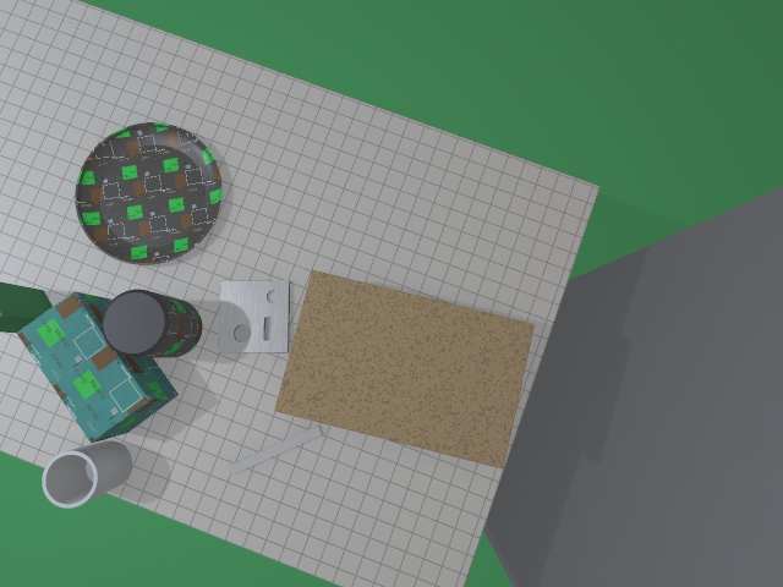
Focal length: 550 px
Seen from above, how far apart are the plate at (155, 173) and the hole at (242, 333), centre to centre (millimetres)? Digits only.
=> 219
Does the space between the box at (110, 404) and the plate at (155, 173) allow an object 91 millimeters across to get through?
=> no
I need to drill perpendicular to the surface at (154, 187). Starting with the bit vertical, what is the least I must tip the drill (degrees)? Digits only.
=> 0
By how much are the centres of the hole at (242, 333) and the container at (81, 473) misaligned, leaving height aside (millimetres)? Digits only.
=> 230
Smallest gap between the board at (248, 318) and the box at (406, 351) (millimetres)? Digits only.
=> 19
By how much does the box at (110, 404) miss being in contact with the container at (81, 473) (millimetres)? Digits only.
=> 14
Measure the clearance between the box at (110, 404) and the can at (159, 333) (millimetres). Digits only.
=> 6
